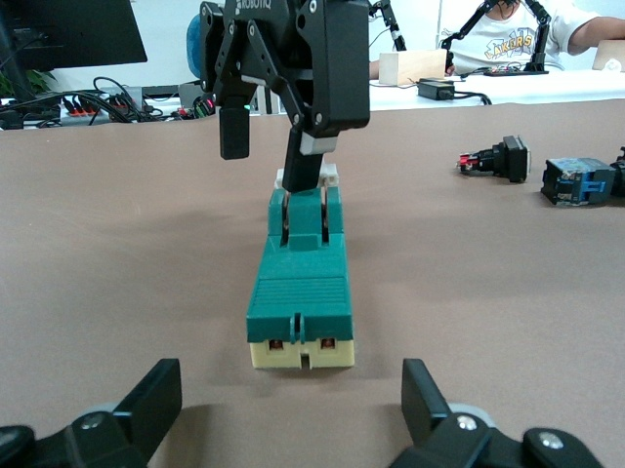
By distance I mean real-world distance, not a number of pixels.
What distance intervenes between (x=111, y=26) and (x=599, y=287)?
1.056 metres

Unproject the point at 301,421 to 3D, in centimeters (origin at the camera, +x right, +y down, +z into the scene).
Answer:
(-0.5, 6.8, 14.0)

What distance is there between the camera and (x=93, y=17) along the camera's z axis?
859mm

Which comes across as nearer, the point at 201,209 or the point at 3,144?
the point at 201,209

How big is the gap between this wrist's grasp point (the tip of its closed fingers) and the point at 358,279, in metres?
0.078

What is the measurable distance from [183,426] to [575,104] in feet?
2.724

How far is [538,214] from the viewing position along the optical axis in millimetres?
290

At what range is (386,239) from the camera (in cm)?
26.5

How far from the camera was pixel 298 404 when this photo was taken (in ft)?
0.481

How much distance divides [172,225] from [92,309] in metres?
0.107

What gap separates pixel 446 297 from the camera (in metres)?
0.203

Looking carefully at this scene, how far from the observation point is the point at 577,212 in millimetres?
292

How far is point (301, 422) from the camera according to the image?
140mm

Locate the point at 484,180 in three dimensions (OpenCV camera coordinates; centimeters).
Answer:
(16.3, -5.5, 36.2)

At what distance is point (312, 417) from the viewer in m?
0.141

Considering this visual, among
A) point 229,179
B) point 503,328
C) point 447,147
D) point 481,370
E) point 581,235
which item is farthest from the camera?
point 447,147

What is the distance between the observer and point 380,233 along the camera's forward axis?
0.274 metres

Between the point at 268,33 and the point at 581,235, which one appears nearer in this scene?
the point at 268,33

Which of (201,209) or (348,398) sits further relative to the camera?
(201,209)

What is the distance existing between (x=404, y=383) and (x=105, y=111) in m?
0.850

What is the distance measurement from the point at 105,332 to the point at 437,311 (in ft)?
0.553

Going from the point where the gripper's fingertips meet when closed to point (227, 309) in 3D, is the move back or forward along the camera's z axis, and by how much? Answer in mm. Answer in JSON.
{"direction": "forward", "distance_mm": 38}

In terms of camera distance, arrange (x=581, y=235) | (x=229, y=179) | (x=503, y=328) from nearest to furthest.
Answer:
(x=503, y=328) → (x=581, y=235) → (x=229, y=179)

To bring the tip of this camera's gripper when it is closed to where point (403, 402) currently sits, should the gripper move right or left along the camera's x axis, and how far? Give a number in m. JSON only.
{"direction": "right", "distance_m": 0.044}

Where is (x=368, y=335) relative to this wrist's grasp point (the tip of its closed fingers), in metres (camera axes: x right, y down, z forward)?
(0.035, -0.016, 0.015)

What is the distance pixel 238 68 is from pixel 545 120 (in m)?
0.544

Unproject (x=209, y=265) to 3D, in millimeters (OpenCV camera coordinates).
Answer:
(-68, 18, 243)
